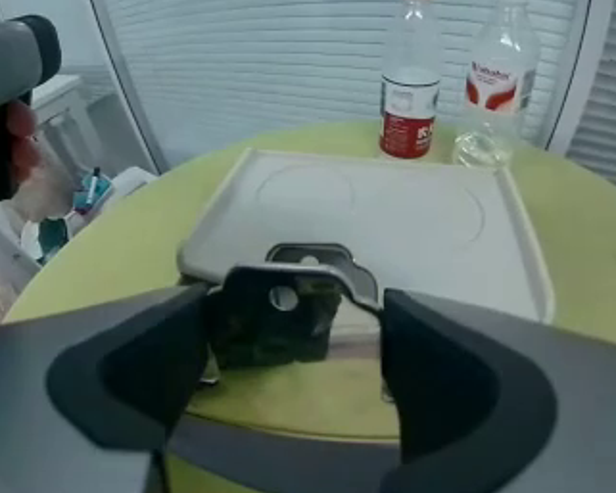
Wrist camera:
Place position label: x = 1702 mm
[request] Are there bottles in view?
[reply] Yes, there are bottles in view.
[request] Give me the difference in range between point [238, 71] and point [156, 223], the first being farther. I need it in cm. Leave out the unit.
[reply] 20
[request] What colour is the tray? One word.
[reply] White
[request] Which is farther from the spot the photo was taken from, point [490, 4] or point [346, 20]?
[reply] point [346, 20]
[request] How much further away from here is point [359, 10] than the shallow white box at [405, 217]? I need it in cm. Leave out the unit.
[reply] 13
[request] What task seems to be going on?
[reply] Handling a dark object with a hole
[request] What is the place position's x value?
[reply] The place position's x value is 1702 mm.
